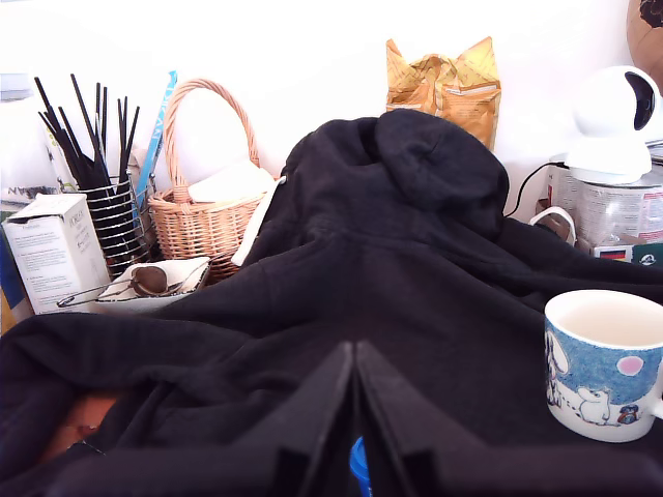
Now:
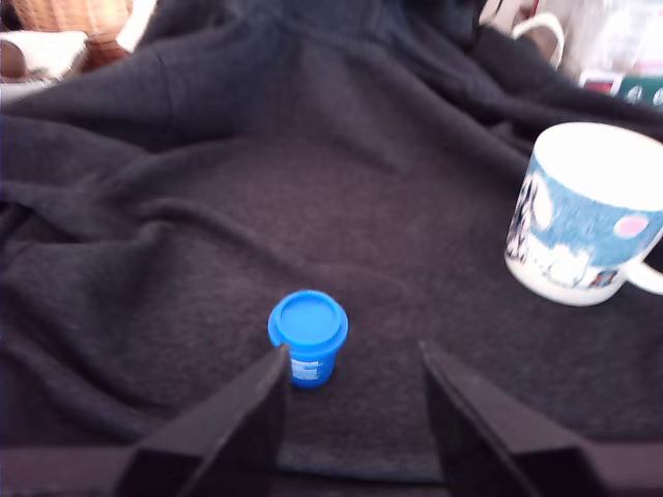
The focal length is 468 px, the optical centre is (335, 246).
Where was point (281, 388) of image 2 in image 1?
on the gripper
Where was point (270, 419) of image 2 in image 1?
on the gripper
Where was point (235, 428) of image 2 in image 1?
on the gripper
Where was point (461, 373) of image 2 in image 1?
on the gripper
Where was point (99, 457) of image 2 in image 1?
on the gripper
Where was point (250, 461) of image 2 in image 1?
on the gripper
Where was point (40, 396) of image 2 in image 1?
out of view
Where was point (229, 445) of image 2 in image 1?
on the gripper
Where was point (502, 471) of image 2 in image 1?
on the gripper
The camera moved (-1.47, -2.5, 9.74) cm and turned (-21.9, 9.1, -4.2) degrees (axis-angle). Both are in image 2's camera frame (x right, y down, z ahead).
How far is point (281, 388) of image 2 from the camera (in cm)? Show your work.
Match in image 1: it moves with the camera, so can't triangulate
Estimated depth: about 11.9 cm
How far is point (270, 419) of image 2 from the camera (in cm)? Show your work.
Match in image 1: it moves with the camera, so can't triangulate
Estimated depth: about 11.1 cm
